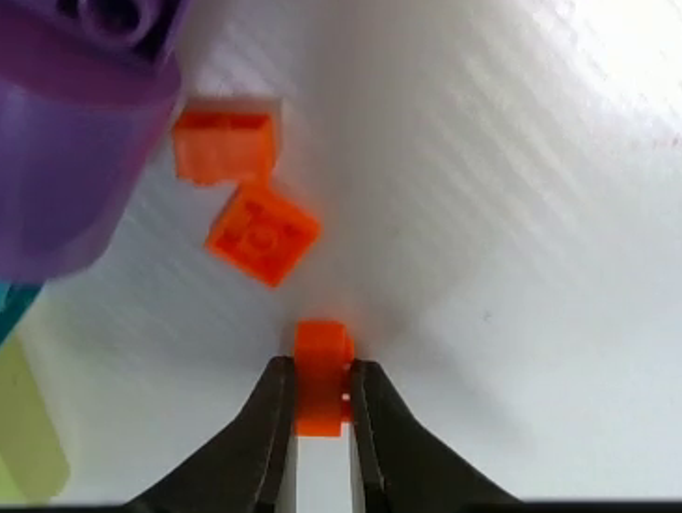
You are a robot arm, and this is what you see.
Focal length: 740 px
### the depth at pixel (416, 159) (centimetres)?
Roughly 12.6cm

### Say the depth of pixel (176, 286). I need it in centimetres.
Roughly 14.5cm

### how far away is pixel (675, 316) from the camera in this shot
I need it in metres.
Roughly 0.140m

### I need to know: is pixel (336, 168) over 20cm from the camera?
No

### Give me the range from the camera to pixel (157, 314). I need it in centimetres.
Roughly 14.9cm

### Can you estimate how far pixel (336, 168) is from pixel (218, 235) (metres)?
Roughly 0.025m

